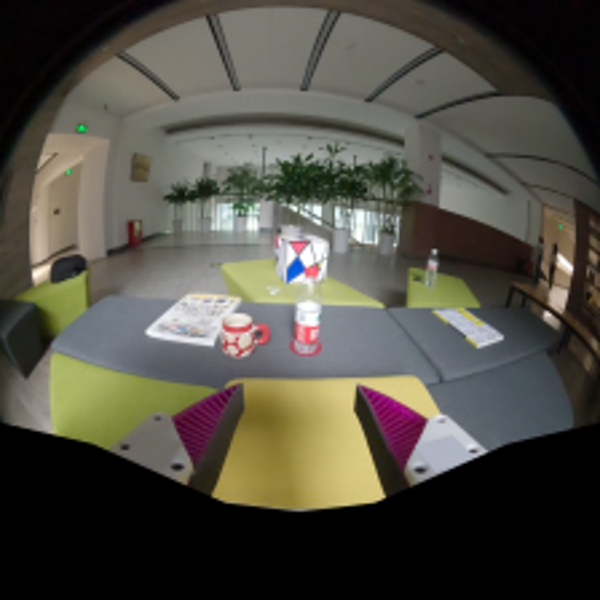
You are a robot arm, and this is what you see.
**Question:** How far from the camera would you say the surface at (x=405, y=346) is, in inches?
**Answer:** 26.5 in, roughly.

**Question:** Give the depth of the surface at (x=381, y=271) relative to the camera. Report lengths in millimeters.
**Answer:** I'd say 3092 mm.

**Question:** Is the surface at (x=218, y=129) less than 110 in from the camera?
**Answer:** no

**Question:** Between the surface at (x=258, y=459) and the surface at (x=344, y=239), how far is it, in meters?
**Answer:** It comes to 4.129 m.

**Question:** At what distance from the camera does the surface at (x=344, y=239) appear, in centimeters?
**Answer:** 410.5 cm or so.

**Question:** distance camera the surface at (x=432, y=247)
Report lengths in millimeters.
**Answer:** About 4420 mm from the camera.

